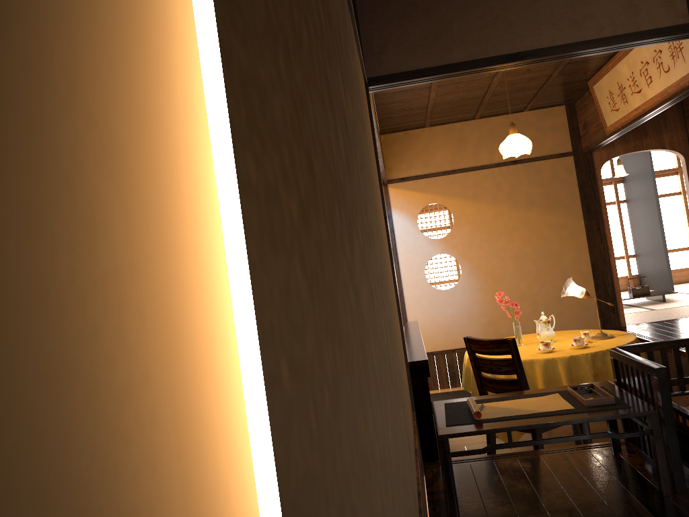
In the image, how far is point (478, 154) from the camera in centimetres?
693

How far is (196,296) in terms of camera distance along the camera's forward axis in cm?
36

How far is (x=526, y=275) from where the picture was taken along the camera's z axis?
6826 mm

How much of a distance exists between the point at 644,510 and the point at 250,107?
2.55 meters

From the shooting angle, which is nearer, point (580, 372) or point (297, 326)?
point (297, 326)

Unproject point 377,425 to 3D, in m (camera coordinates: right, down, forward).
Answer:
(0.04, 0.23, 0.75)

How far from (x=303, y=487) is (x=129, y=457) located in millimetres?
79

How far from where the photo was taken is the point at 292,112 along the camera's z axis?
16.3 inches

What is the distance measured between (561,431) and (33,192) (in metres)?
5.13

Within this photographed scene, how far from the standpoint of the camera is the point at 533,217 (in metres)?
6.84

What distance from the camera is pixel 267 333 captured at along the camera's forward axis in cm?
25

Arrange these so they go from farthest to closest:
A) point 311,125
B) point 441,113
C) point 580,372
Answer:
point 441,113 > point 580,372 > point 311,125

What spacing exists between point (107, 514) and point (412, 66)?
123 inches

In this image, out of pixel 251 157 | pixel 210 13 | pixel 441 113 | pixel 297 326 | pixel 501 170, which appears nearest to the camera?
pixel 251 157

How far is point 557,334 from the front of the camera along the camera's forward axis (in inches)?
204

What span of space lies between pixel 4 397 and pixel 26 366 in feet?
0.05

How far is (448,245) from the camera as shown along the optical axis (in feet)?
22.7

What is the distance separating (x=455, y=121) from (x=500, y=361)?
3911 millimetres

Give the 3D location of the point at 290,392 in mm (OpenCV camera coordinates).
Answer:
(-25, 71, 278)

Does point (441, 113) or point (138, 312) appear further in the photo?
point (441, 113)

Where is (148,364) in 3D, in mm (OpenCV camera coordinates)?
(-91, 57, 278)

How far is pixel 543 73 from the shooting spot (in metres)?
5.51

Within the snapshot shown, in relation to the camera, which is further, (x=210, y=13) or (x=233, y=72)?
(x=210, y=13)
